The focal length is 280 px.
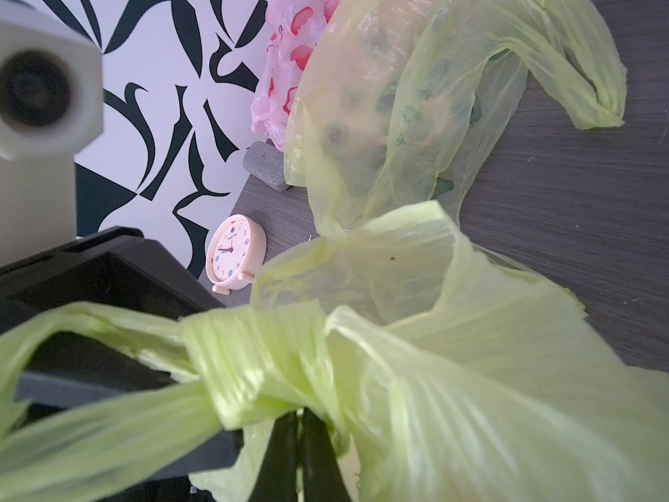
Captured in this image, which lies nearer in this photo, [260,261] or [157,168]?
[260,261]

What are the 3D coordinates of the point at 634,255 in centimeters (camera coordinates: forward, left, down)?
(23.2, -22.3, 0.4)

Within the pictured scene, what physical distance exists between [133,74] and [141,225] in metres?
0.249

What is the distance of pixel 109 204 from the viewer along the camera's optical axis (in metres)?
0.477

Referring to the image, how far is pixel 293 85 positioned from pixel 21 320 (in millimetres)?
506

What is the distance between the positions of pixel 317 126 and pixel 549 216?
0.963ft

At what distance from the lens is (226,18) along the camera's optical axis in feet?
1.734

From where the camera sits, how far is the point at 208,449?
0.082 m

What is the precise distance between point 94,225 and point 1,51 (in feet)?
1.798

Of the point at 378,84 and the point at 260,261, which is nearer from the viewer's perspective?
the point at 378,84

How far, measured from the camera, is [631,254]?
23.3 cm

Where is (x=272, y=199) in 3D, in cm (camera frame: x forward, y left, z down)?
(51.3, 11.8, -8.9)

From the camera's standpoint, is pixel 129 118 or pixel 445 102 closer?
pixel 445 102

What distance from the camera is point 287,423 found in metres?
0.078

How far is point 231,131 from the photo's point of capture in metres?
0.599

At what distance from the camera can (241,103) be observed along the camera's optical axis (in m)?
0.596

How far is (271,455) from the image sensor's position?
67 mm

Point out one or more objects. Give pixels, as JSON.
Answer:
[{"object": "knot", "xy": [261, 361]}]
